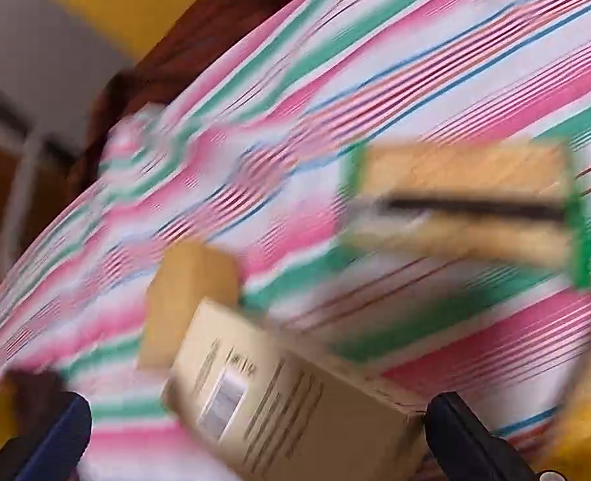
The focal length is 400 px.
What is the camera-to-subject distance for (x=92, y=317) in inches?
11.74

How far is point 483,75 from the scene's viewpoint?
169 millimetres

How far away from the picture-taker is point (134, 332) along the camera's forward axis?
258 mm

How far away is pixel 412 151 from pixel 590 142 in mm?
81

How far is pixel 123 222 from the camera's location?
30.2 cm

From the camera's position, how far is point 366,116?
202mm

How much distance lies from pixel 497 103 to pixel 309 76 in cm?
11.6

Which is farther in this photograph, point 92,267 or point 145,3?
point 145,3

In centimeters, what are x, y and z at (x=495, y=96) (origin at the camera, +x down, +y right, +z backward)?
(-6.8, 9.4, -16.3)

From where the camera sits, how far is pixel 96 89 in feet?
2.787

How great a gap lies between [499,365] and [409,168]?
0.085 meters

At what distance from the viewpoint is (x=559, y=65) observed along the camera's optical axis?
146mm

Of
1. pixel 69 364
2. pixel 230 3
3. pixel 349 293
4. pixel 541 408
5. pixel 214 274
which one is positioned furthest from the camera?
pixel 230 3

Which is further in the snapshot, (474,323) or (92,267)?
(92,267)

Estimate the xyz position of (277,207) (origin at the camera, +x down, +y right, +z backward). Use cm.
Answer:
(-1.8, -1.0, -21.4)

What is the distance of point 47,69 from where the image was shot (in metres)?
0.777

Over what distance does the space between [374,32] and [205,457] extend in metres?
0.259

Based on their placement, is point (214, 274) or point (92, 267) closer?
point (214, 274)

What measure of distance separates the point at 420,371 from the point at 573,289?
0.224 feet

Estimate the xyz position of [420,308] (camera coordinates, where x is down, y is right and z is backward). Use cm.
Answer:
(2.7, 5.1, -15.7)

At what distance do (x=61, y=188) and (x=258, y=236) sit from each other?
5.196 feet

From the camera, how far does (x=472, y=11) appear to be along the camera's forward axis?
0.591 ft

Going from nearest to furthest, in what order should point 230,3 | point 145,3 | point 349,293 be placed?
point 349,293
point 230,3
point 145,3
